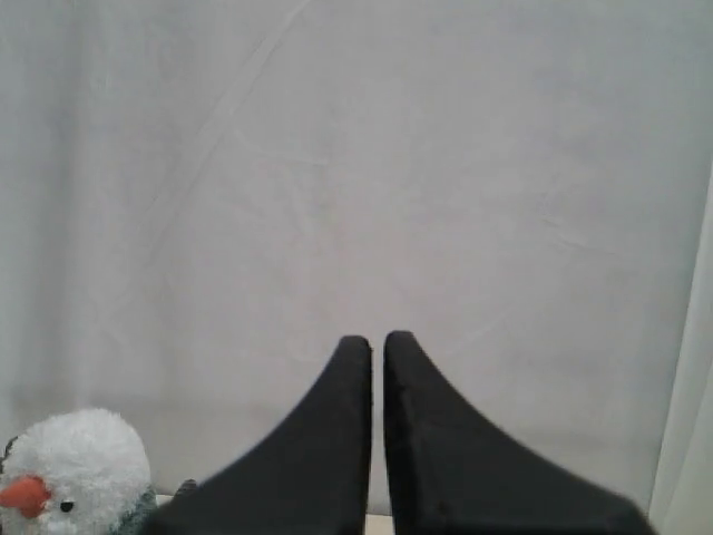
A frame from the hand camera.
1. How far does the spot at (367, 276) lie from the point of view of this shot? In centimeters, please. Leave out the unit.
69.6
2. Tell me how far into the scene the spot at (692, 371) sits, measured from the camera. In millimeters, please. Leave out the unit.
675
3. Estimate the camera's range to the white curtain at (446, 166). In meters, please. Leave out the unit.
0.680
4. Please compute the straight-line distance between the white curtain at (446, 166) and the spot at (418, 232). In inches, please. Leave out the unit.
3.5
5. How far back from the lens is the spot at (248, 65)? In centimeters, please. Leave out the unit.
68.7
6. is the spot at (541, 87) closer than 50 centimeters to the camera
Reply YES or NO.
NO
